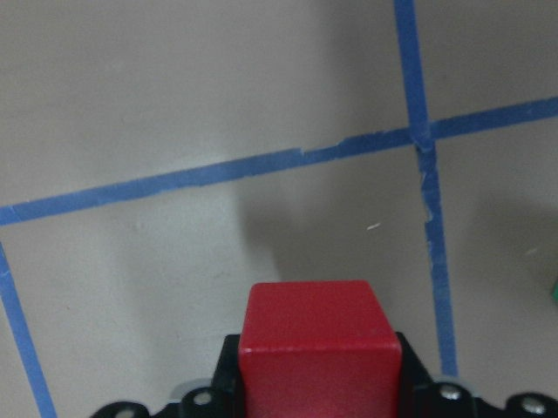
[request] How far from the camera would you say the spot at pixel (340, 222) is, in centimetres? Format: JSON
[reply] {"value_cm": 21.7}
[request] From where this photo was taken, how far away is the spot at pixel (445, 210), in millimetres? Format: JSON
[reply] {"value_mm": 216}
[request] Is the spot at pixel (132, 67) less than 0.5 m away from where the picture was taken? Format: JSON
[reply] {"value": true}
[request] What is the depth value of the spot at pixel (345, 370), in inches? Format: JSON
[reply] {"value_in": 4.8}
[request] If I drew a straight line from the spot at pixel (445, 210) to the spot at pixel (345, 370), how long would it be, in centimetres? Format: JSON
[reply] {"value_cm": 12.5}
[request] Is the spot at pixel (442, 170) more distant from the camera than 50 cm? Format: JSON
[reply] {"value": false}
